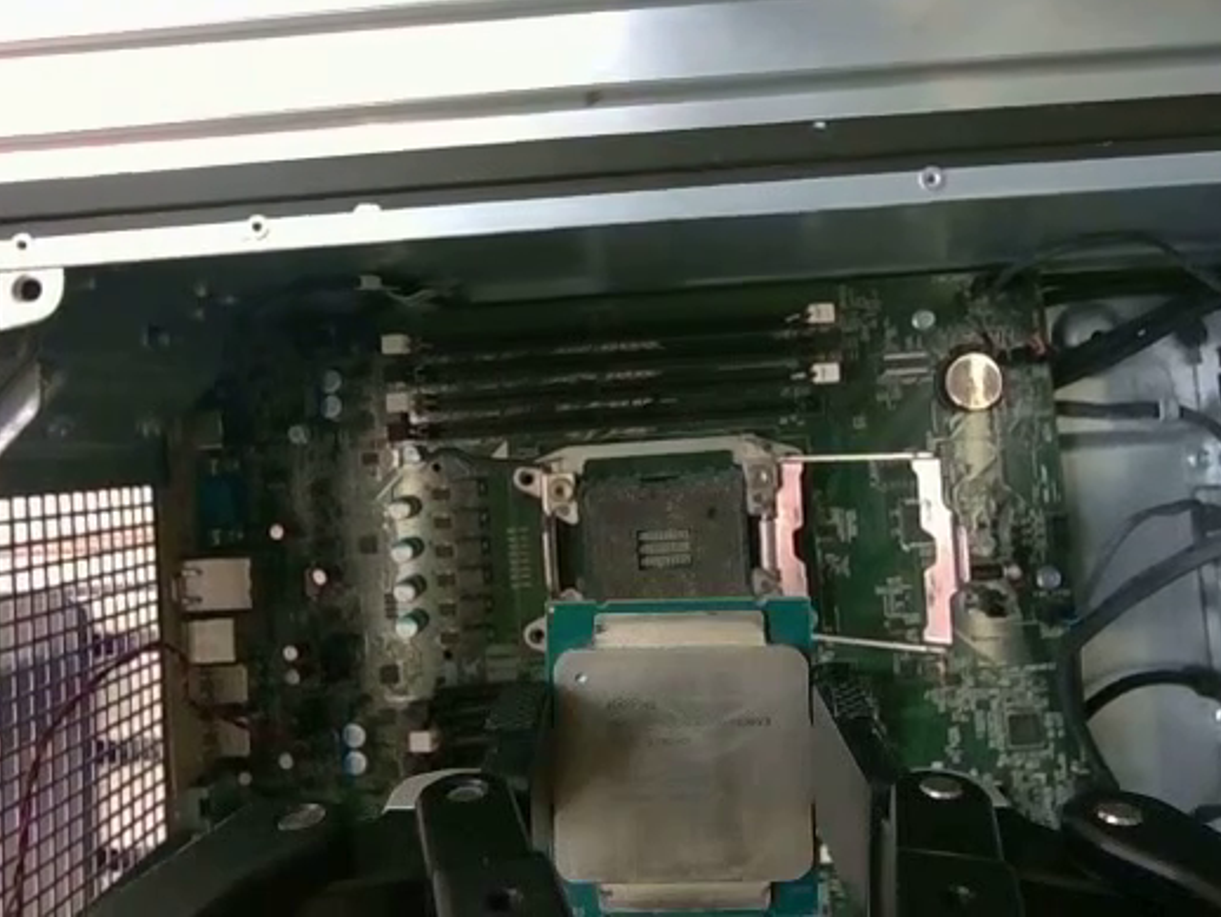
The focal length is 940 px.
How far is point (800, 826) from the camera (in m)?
0.156
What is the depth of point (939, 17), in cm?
36.7
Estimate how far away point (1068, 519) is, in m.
0.343
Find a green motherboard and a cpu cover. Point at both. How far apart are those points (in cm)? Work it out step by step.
Green motherboard: pixel (347, 493), depth ≈ 33.5 cm
Cpu cover: pixel (866, 552), depth ≈ 33.0 cm
Difference in the image plane ≈ 18.6 cm
Depth difference = 33.5 - 33.0 = 0.5 cm
Total distance = √(difference in the image plane² + depth difference²) = √(18.6² + 0.5²) = 18.6 cm
